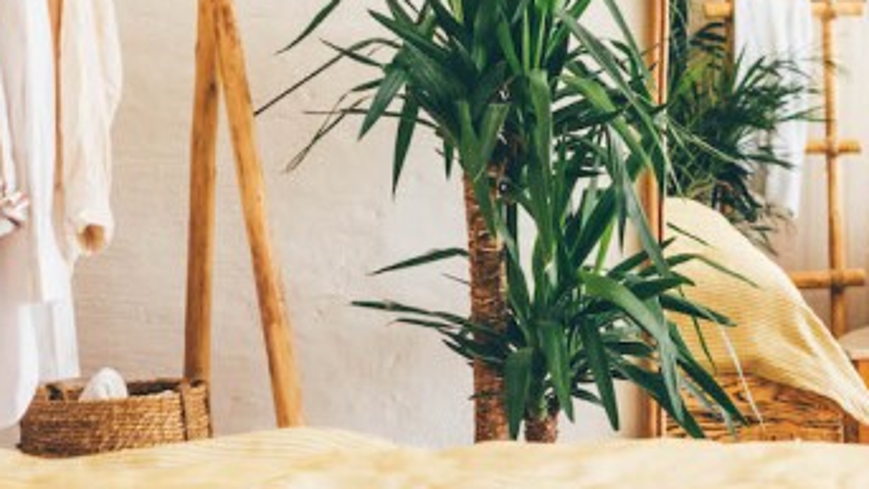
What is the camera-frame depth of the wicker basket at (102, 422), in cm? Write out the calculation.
Edge pixels: (18, 422), (211, 415)
Real size across the view ≈ 33.1 cm
Size in the image = sqrt((211 - 18)^2 + (422 - 415)^2) = 193 px
Focal length ≈ 1930 px
Distance = focal length * real size / size in the image = 1930 * 33.1 / 193 = 331.0 cm
